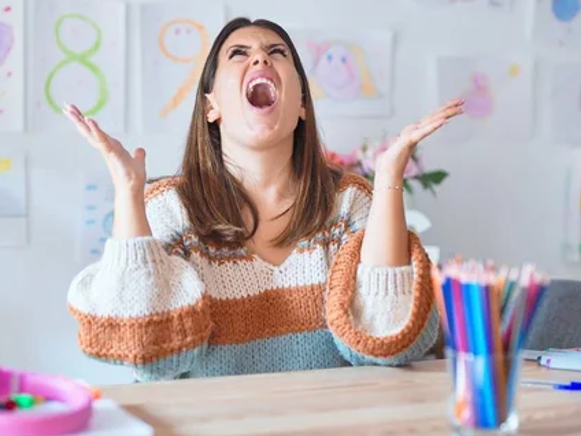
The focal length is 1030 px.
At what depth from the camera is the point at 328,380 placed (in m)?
1.14

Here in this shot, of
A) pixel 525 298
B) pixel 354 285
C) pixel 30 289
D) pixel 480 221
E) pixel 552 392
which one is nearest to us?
pixel 525 298

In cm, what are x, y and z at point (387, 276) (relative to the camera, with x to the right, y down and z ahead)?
(12, 7, 130)

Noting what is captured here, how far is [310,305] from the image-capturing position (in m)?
1.40

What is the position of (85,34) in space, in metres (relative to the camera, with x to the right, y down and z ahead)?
(-0.46, -0.41, 2.30)

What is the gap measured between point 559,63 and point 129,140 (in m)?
1.26

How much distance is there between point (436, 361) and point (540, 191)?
167cm

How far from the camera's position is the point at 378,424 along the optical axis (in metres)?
0.94

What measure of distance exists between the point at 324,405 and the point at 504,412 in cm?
21

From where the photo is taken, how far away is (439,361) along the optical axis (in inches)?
52.1

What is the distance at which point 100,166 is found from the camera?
233 centimetres

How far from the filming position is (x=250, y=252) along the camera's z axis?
143 cm

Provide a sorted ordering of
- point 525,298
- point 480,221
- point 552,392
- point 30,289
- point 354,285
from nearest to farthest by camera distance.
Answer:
point 525,298
point 552,392
point 354,285
point 30,289
point 480,221

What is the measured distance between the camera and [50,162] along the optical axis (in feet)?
7.48

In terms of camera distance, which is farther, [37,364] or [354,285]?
[37,364]

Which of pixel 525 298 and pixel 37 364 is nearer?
pixel 525 298

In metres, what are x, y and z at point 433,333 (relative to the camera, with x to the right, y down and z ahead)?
(0.18, 0.15, 1.30)

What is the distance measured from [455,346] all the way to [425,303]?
16.5 inches

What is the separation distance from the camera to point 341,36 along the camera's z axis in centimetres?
259

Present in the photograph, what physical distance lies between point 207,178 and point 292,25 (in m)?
1.15

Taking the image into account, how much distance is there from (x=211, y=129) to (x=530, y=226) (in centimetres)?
156

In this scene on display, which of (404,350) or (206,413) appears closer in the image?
(206,413)

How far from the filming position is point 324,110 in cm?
257
